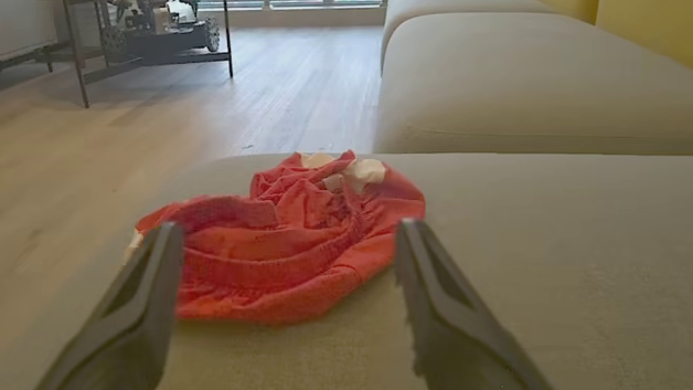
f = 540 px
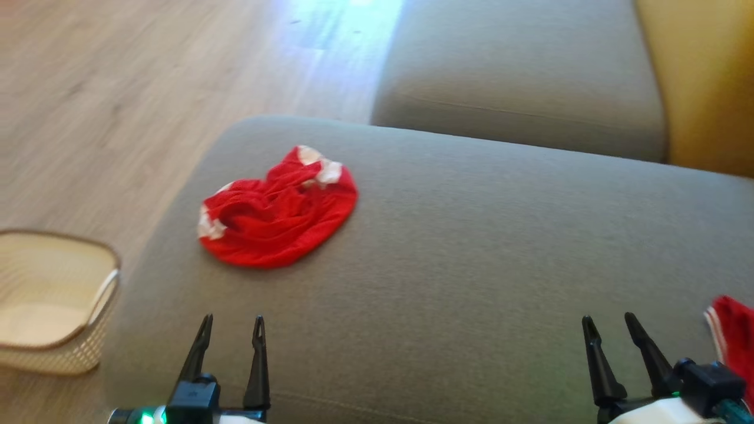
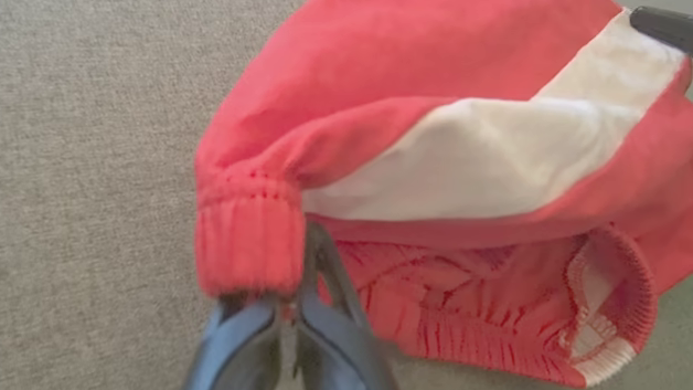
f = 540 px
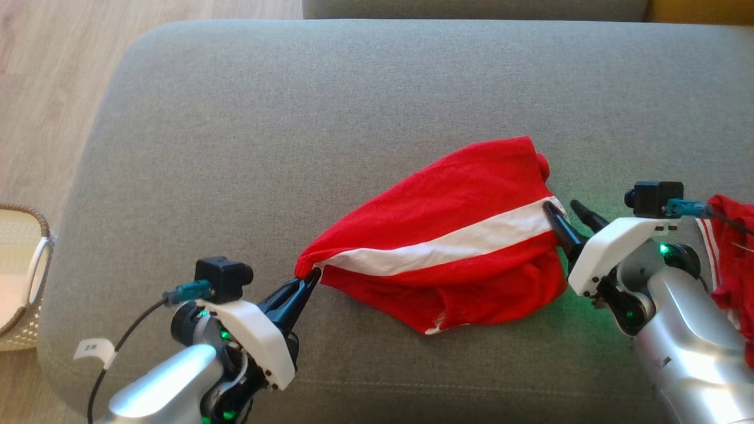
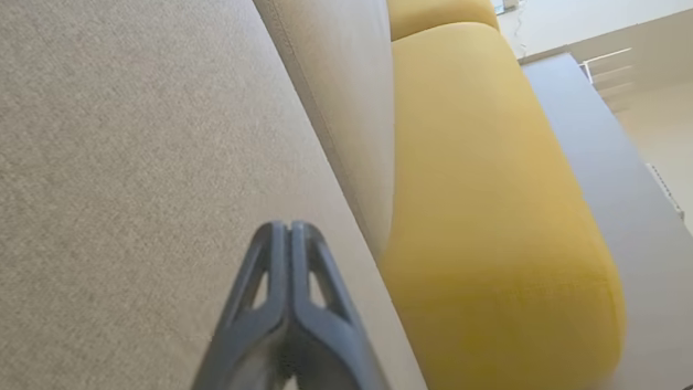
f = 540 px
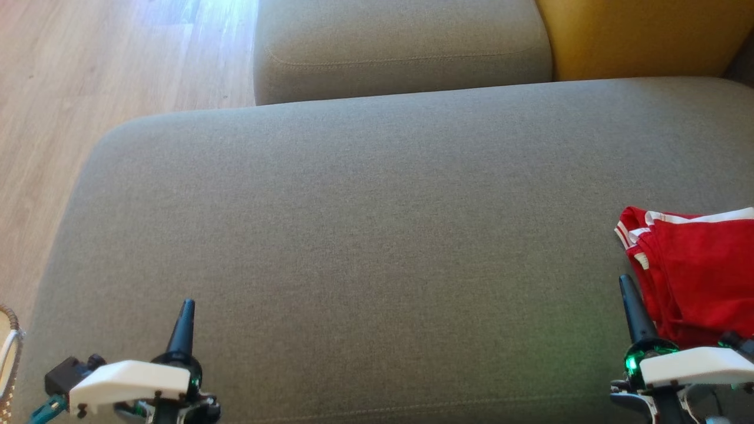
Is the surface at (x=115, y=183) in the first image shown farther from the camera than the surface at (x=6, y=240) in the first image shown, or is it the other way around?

The surface at (x=115, y=183) in the first image shown.

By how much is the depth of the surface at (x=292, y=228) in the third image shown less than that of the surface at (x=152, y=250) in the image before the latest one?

13.3 centimeters.

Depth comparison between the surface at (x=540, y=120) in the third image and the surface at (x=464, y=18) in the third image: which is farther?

The surface at (x=464, y=18) in the third image.

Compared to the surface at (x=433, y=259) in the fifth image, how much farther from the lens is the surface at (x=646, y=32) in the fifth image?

105.2 centimeters.

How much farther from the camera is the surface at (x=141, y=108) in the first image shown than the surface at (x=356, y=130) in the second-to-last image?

133.7 centimeters.

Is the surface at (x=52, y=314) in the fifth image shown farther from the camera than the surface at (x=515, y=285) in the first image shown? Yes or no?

No.

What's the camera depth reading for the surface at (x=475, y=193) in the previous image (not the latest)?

104.5 centimeters.

